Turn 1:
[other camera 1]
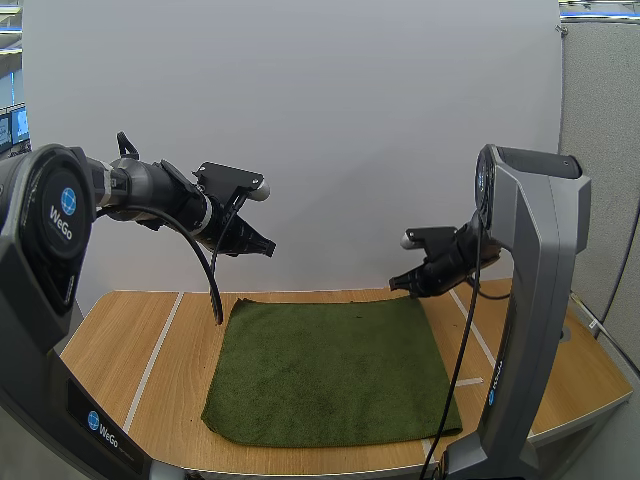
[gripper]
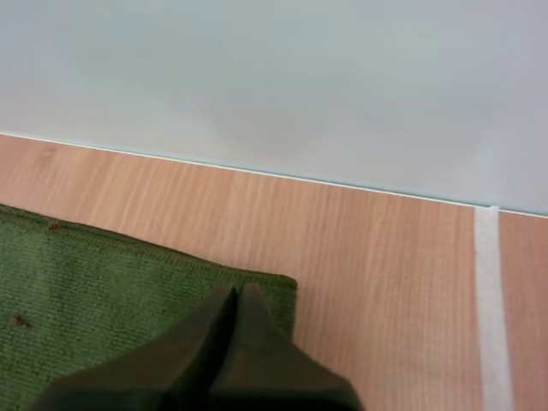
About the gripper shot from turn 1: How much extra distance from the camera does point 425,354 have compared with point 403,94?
2.5 cm.
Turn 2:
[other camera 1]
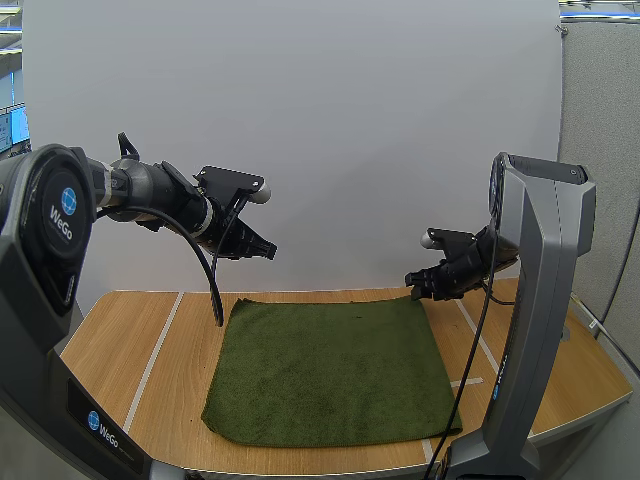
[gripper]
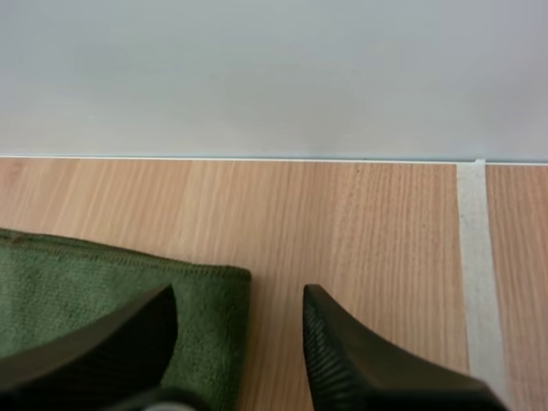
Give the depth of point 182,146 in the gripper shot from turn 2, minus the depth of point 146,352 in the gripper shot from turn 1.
11.3 cm.
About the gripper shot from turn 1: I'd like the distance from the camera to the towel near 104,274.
17.8 cm.
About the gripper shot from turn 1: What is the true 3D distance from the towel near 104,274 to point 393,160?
16.2 cm.
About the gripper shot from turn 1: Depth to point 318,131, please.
15.4 cm.
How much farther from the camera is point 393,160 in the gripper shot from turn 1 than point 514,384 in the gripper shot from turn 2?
4.5 cm.
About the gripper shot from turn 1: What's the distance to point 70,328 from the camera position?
16.5 cm.
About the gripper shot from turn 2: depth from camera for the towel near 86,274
17.2 cm.
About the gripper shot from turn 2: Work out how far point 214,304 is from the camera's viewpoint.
14.4 cm.
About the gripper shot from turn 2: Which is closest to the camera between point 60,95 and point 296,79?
Point 296,79.
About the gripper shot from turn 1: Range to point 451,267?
16.6 cm.
